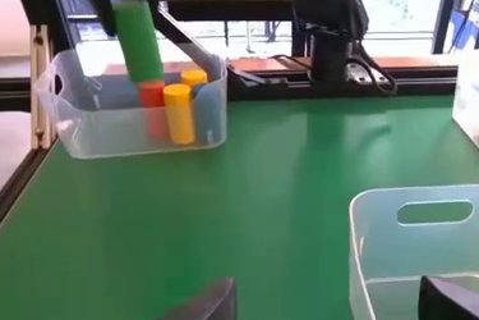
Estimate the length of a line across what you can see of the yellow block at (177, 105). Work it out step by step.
Physical span ~ 6.5 cm
Opposite edges: (176, 84), (181, 144)
Span in the image = sqrt((181 - 176)**2 + (144 - 84)**2) = 60 px
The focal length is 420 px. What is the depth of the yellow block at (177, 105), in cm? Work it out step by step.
Depth = focal length * physical span / span in the image = 420 * 6.5 / 60 = 45.5 cm
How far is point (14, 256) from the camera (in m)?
0.343
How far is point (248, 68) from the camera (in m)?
0.636
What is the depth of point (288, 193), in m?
0.418
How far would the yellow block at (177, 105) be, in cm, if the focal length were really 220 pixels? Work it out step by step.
Depth = focal length * physical span / span in the image = 220 * 6.5 / 60 = 23.8 cm
